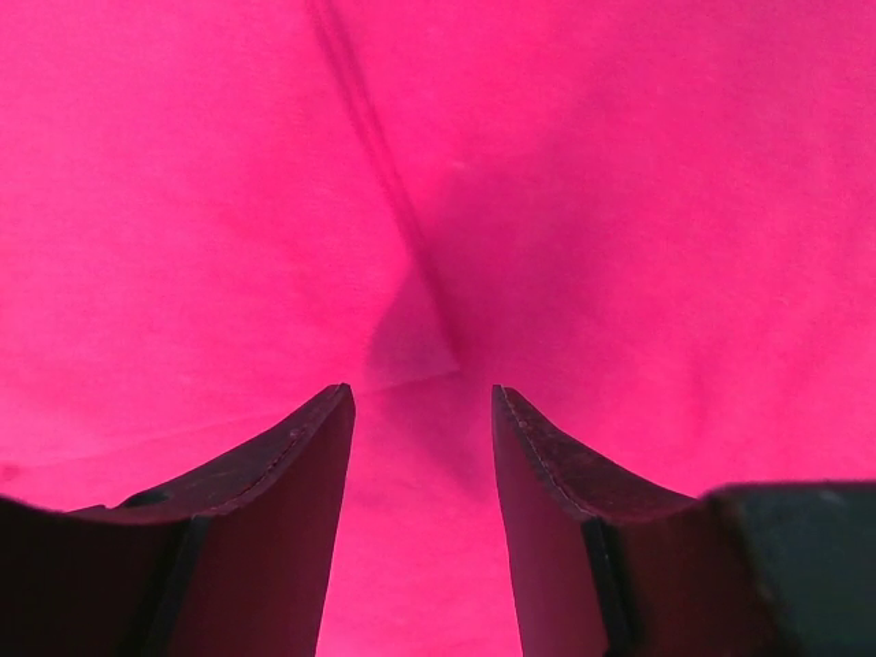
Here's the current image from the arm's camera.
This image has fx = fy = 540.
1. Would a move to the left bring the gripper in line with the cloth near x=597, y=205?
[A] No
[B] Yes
A
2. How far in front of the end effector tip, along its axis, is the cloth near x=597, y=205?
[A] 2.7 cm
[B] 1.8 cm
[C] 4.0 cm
C
